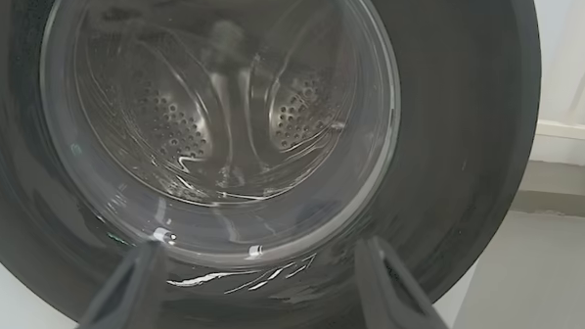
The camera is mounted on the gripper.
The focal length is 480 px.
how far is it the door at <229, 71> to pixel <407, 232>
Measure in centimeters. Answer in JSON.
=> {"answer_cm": 22.4}
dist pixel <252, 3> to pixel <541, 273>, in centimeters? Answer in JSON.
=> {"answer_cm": 102.9}
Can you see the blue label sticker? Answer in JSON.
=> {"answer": false}
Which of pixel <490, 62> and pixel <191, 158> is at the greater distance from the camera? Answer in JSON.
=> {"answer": "pixel <191, 158>"}
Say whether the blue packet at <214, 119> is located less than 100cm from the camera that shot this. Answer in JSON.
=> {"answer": null}
